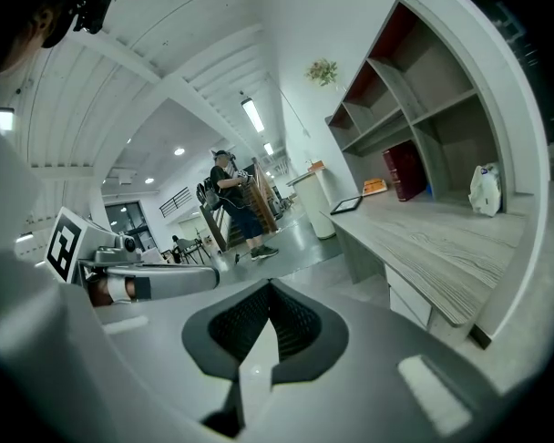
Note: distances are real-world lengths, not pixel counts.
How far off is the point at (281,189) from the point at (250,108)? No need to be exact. Approximately 2.5 meters
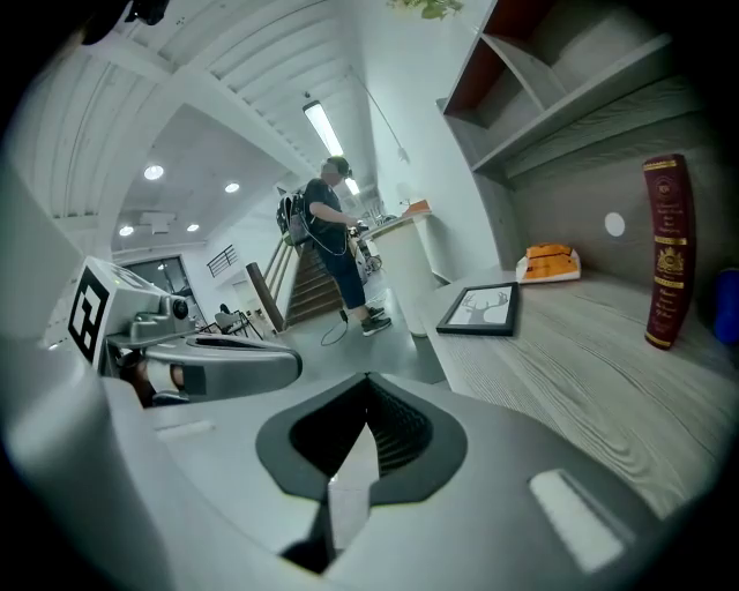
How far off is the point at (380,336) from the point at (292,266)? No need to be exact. Approximately 3.1 meters
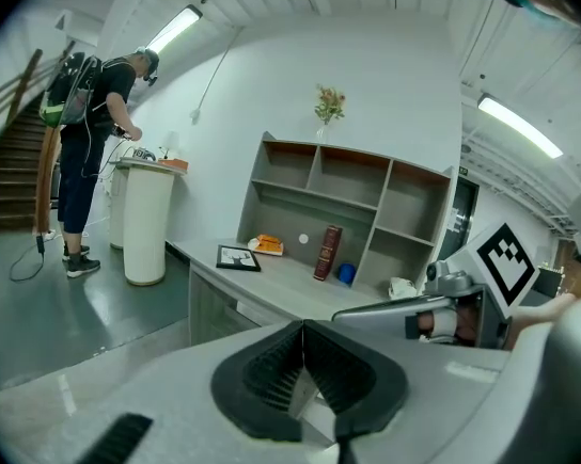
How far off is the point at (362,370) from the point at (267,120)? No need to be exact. Approximately 1.2 meters
